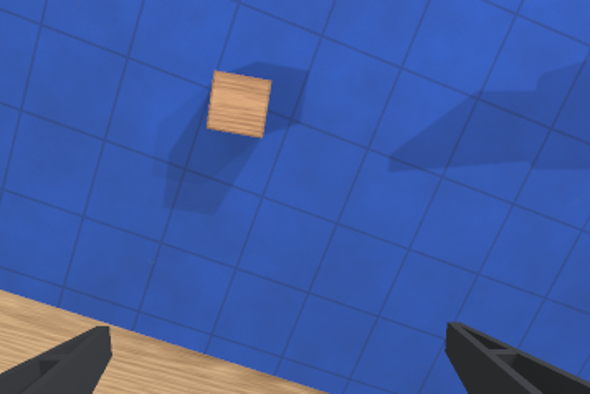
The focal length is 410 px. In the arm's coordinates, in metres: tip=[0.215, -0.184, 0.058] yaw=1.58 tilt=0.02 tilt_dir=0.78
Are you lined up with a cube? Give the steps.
Cube: at (238, 103)
Going straight down, the gripper lands at: (275, 211)
Offset right in the picture ≈ -0.017 m
Offset up in the picture ≈ 0.062 m
Picture right, in the arm's axes = (cos(yaw), sin(yaw)) = (cos(1.58), sin(1.58)) = (-0.009, 1.000)
Picture up, in the arm's axes = (-sin(yaw), cos(yaw)) = (-1.000, -0.009)
Move = offset right · picture right + offset up · picture up = -0.017 · (-0.009, 1.000) + 0.062 · (-1.000, -0.009) = (-0.062, -0.018) m
New position = tip + move = (0.215, -0.184) + (-0.062, -0.018) = (0.153, -0.202) m
Distance to move = √((-0.062)² + (-0.018)²) = 0.065 m
Lined up (within 0.02 m)? 0.065 ≥ 0.02, so no
